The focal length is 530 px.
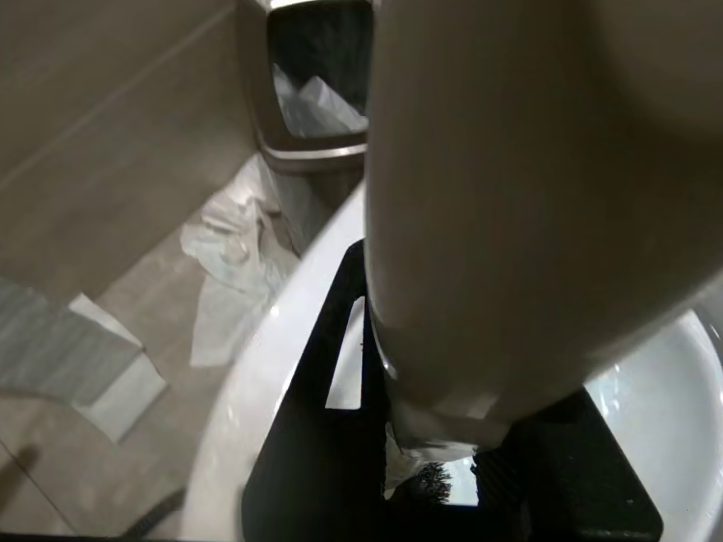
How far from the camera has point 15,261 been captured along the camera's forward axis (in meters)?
0.621

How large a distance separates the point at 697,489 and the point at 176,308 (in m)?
0.650

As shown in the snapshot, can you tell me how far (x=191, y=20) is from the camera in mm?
560

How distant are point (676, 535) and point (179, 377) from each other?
23.98 inches

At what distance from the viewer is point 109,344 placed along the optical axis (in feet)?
2.241

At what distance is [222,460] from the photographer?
0.299m

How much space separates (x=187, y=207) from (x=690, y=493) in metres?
0.690

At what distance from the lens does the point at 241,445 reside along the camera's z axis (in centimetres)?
30.2

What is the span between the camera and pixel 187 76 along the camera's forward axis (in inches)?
23.98

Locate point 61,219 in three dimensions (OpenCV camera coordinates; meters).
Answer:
(-0.352, -0.061, 0.626)

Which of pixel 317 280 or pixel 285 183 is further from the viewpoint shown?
pixel 285 183

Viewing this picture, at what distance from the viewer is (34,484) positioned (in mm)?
701

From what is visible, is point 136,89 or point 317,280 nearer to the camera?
point 317,280

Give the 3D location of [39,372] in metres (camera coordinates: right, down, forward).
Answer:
(-0.361, 0.115, 0.595)

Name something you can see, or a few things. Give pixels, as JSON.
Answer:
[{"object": "toilet brush handle", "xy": [544, 190]}]

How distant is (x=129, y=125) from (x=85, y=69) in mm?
89

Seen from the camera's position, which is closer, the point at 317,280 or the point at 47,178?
the point at 317,280

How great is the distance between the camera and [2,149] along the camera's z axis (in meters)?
0.511
